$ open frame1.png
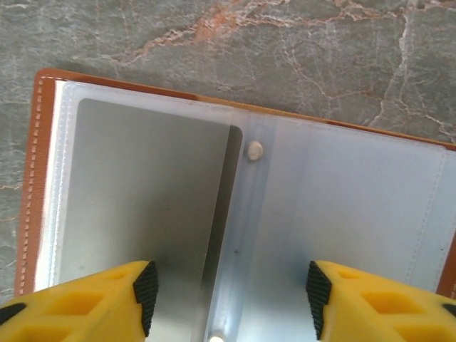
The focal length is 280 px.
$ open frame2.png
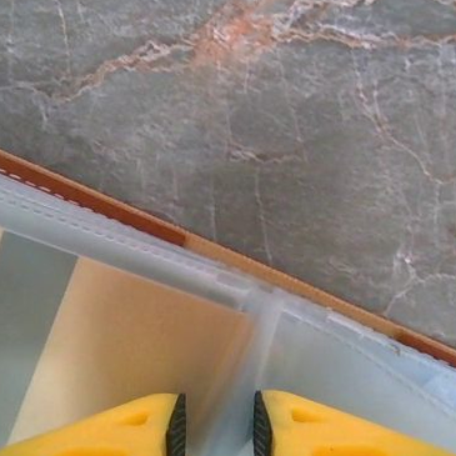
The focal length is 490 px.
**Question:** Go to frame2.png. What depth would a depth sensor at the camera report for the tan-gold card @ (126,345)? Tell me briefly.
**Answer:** 90 mm.

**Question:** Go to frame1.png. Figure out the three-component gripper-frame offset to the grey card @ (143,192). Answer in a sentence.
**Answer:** Move 31 mm to the left, 23 mm up and 14 mm forward.

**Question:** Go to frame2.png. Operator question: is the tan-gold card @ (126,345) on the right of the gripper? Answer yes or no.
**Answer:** no

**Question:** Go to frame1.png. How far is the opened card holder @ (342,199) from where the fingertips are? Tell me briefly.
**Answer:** 44 mm in a straight line.

